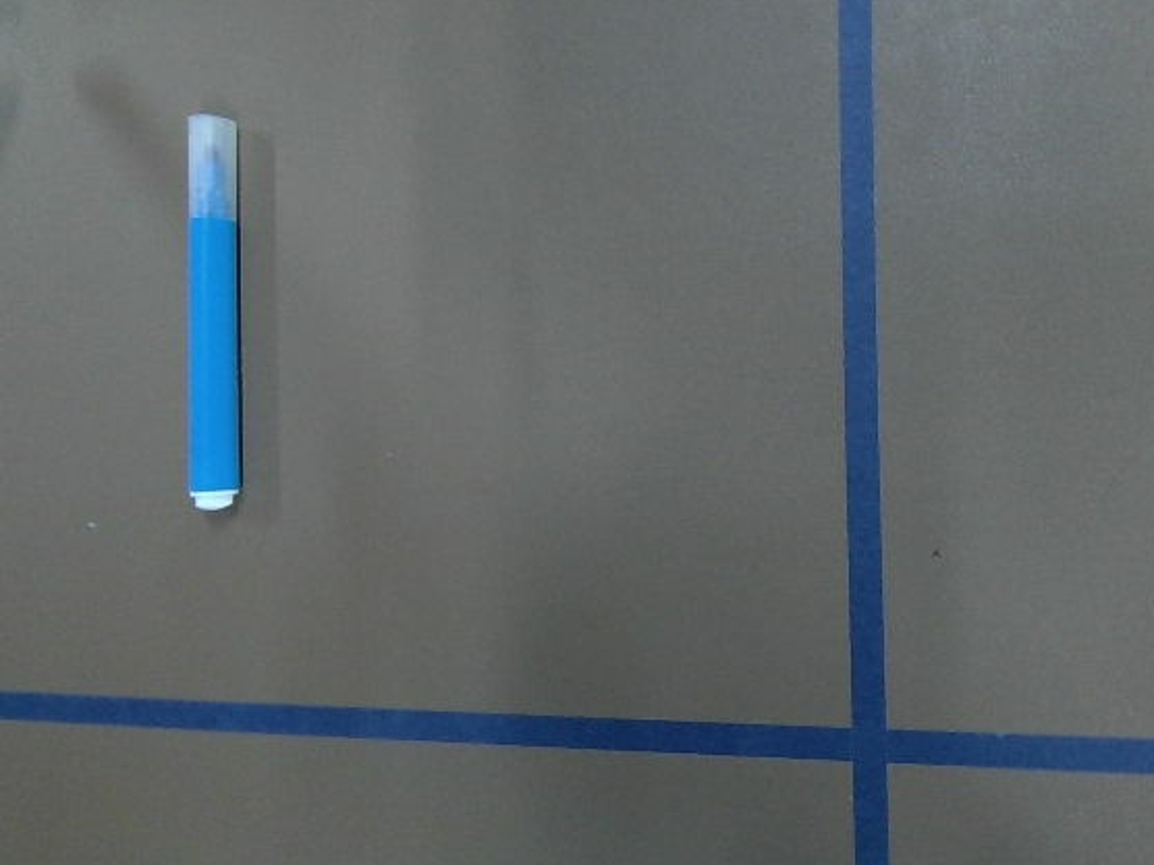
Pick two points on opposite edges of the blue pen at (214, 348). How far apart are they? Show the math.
True size ≈ 13.4 cm
Endpoints: (214, 117), (214, 509)
Apparent size = 509 − 117 = 392 px
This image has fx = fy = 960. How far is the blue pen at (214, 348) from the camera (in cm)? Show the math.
Distance from the camera = focal length × true size / apparent size = 960 × 13.4 / 392 = 32.8 cm
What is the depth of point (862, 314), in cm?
29.4
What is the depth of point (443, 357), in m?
0.319
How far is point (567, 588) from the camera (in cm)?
30.7
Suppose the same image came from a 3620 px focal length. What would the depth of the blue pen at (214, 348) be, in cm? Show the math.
Distance from the camera = focal length × true size / apparent size = 3620 × 13.4 / 392 = 123.7 cm
